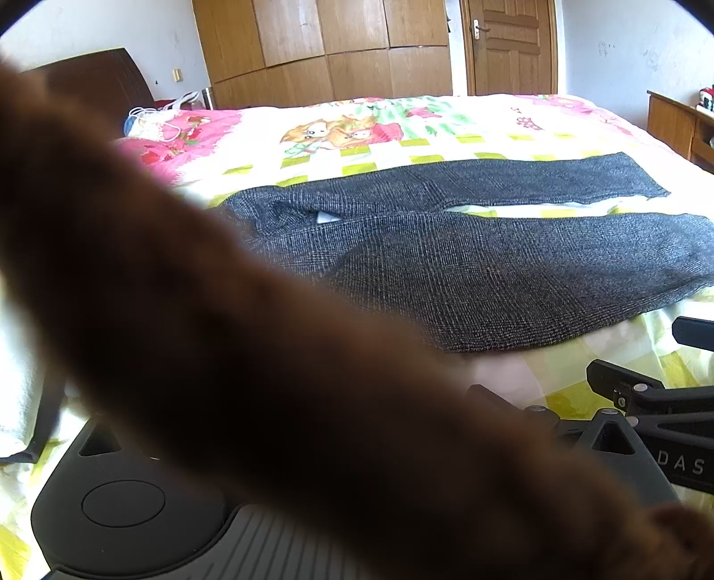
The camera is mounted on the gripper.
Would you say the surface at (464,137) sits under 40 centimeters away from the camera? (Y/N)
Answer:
N
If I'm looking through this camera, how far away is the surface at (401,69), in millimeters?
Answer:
roughly 1809 millimeters
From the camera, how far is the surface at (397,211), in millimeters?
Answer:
roughly 324 millimeters
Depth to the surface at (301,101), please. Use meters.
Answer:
roughly 1.948 meters
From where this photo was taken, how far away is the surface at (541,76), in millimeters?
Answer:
roughly 2127 millimeters
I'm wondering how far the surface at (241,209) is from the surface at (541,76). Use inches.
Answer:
roughly 126.6 inches
